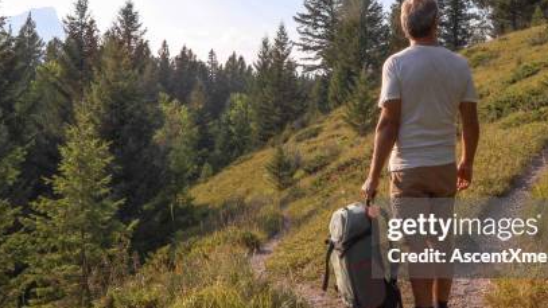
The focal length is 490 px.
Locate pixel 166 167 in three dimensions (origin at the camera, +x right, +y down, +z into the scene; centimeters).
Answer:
(-399, 51, 1849)

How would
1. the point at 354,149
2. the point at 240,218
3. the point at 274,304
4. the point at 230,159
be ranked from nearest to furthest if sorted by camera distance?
1. the point at 274,304
2. the point at 240,218
3. the point at 354,149
4. the point at 230,159

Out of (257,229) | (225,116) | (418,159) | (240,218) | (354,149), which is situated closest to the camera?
(418,159)

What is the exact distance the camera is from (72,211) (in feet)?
34.9

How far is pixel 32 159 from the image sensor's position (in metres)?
20.4

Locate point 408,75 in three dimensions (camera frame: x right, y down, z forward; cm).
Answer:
(97, -56, 351)

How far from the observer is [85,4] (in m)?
29.8

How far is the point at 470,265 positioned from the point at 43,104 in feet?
101

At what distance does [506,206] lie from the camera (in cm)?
790

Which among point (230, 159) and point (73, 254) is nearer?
point (73, 254)

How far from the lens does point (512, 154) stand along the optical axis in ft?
34.8

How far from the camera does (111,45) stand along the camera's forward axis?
23.5 meters

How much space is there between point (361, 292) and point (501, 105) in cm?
1530

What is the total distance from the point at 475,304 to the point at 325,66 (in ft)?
167

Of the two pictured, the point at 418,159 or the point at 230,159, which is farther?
the point at 230,159

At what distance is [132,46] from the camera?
37913 millimetres

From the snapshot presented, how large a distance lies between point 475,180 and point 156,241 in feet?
37.5

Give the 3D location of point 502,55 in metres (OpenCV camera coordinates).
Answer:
(14.05, -6.03, 29.54)

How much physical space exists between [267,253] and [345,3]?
1764 inches

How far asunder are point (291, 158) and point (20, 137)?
1285 centimetres

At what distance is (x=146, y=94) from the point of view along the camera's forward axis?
20729 millimetres

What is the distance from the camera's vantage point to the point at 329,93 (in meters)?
44.2

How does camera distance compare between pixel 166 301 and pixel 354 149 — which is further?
pixel 354 149
